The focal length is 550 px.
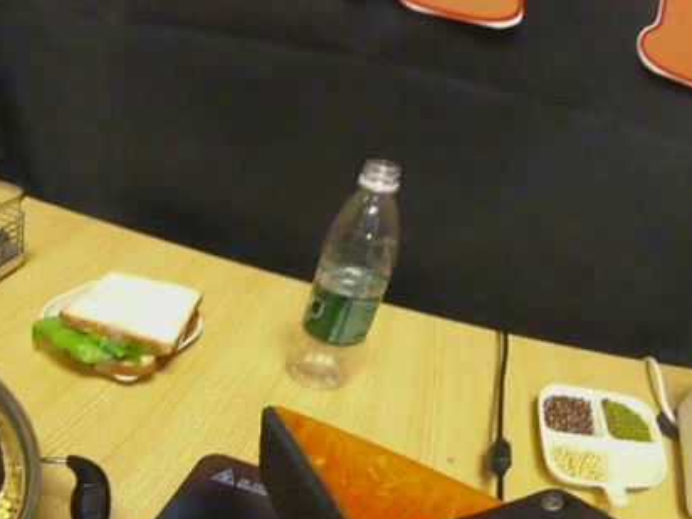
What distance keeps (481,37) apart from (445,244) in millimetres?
276

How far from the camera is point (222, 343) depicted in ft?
1.65

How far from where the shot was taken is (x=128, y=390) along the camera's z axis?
0.41 meters

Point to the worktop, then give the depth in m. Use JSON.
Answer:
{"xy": [225, 383], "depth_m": 0.450}

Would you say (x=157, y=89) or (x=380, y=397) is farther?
(x=157, y=89)

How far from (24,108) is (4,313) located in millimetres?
463

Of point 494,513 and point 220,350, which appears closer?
point 494,513

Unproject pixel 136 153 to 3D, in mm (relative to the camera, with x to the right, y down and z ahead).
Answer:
(-290, -173, 727)

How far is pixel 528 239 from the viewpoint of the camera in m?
0.66

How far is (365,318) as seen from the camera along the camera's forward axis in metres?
0.43

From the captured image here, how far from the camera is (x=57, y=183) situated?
78.4 cm

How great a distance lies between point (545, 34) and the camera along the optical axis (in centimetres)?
54.8

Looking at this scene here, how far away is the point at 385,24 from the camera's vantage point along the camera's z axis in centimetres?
58.0

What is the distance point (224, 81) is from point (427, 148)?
269 millimetres

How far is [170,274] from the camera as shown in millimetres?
605

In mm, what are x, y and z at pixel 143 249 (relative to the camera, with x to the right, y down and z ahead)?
(-251, -15, 656)

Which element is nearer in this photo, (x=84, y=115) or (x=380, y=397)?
(x=380, y=397)

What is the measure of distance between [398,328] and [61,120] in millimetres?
594
